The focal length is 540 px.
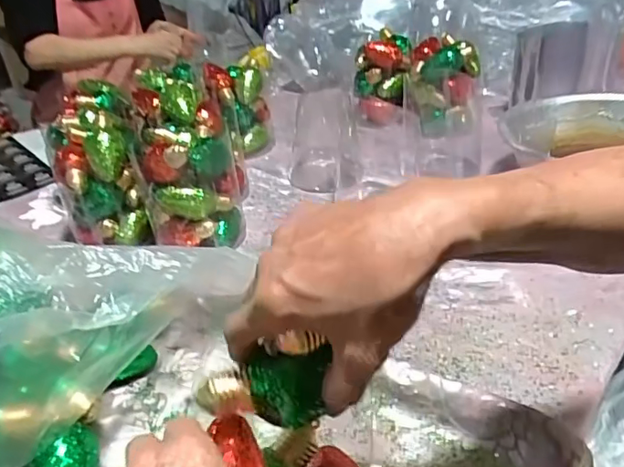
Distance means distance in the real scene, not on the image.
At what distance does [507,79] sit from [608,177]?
3.229 feet

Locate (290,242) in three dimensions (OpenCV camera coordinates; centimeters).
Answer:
(-1.1, 0.4, 26.1)

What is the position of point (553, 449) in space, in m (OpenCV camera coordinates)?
(0.188, 0.169, 0.421)

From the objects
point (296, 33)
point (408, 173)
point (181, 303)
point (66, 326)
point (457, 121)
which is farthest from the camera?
point (296, 33)

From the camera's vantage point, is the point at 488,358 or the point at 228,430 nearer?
the point at 228,430

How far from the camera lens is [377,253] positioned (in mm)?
235

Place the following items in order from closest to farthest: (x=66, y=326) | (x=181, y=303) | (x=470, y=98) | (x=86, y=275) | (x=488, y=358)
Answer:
(x=66, y=326), (x=86, y=275), (x=488, y=358), (x=181, y=303), (x=470, y=98)

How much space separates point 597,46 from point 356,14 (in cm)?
59.0

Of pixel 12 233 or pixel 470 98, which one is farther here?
pixel 470 98

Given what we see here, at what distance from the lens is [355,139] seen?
101.8 cm

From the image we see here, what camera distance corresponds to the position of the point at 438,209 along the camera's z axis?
0.791 ft

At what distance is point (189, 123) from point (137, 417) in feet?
1.435

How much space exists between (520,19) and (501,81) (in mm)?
165

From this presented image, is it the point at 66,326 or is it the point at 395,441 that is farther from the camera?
the point at 395,441

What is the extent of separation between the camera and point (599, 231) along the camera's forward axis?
26.4 cm

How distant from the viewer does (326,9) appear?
4.879 feet

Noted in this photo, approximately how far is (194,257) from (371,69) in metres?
0.689

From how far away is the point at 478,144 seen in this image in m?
1.019

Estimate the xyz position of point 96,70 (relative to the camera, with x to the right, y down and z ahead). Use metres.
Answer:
(-0.586, -0.443, 1.469)

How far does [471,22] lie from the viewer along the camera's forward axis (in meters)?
1.296

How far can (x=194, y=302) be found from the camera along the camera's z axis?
2.025 feet

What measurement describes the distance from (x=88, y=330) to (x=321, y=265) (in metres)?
0.254

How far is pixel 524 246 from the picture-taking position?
265 mm
